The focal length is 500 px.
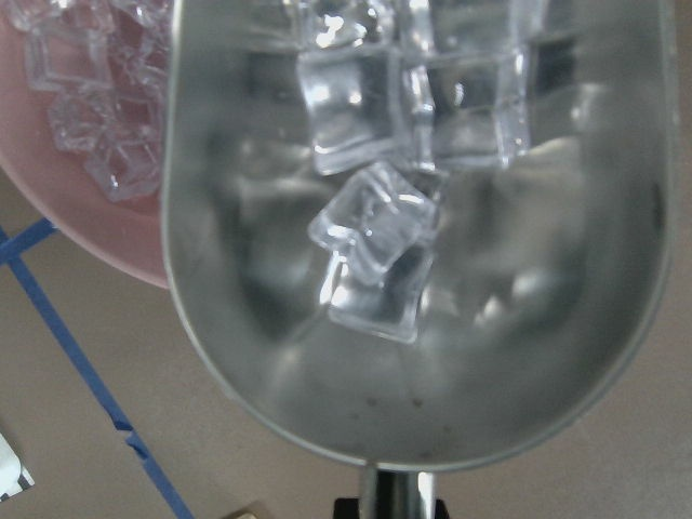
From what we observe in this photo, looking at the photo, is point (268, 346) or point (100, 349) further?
point (100, 349)

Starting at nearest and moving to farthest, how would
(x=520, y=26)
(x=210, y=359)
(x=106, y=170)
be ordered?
1. (x=210, y=359)
2. (x=520, y=26)
3. (x=106, y=170)

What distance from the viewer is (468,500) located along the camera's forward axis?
285mm

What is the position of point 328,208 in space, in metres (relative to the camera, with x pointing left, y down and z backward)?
(0.006, -0.014, -0.143)

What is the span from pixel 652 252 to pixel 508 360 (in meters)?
0.04

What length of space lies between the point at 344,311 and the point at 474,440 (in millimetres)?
44

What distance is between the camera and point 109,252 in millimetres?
177

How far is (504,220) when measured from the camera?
0.14 m

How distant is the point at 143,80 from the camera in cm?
19.7

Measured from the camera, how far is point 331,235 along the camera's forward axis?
0.14 m

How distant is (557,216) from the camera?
134 mm

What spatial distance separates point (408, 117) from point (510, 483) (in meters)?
0.22

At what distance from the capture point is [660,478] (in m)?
0.27

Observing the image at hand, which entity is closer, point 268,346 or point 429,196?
point 268,346

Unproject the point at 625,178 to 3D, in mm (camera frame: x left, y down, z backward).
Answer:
(-72, -20, -129)

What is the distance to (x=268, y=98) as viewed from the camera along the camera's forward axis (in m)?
0.15

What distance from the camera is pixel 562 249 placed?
0.13 metres

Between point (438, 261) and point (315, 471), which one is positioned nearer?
point (438, 261)

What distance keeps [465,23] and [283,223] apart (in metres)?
0.08

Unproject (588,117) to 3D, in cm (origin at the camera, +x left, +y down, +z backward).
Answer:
(-6.5, -3.8, -13.5)

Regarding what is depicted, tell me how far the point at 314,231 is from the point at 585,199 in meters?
0.07

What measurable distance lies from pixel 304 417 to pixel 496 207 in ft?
0.25

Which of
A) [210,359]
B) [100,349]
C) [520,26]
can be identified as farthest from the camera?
[100,349]
